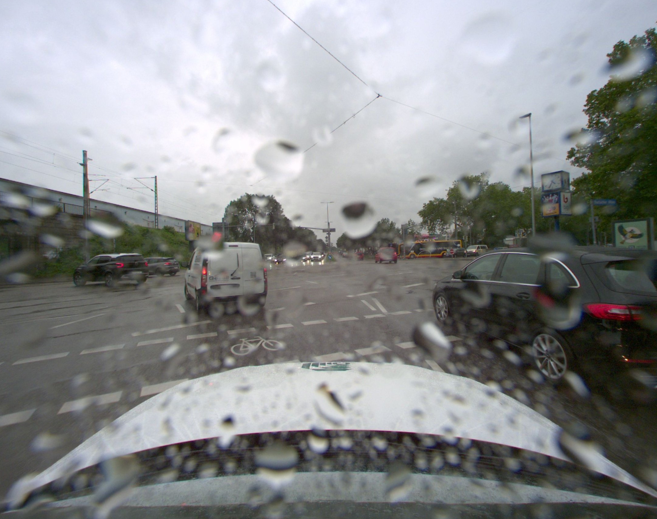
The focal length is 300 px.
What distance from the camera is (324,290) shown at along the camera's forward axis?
1103 centimetres

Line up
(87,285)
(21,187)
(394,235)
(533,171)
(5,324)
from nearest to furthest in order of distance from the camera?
(5,324), (87,285), (533,171), (21,187), (394,235)

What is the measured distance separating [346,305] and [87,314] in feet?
22.6

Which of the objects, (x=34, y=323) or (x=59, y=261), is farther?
(x=59, y=261)

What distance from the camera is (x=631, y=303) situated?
8.74ft

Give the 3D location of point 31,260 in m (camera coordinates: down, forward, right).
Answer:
(0.05, 26.65, -27.38)

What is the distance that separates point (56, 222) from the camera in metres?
28.9

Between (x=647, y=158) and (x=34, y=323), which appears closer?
(x=34, y=323)

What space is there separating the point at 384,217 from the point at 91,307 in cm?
7188

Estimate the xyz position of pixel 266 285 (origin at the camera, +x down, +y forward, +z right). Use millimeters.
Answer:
(638, 7447, -1570)

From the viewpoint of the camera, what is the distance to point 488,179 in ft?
208

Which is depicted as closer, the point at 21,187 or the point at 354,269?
the point at 354,269

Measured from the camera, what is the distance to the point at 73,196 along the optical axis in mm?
60460

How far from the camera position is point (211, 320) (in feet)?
22.1

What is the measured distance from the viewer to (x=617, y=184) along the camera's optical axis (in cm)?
2096

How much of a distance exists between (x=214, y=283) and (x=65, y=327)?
326 cm

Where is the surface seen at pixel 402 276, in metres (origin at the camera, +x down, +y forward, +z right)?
(0.86, 15.25, 3.76)

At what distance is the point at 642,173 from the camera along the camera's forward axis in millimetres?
21172

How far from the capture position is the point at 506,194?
5970 centimetres

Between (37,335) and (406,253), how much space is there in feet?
177

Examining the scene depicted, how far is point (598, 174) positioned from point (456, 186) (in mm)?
50020

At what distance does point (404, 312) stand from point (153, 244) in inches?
1431

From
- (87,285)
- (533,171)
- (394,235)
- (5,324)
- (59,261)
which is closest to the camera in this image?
(5,324)
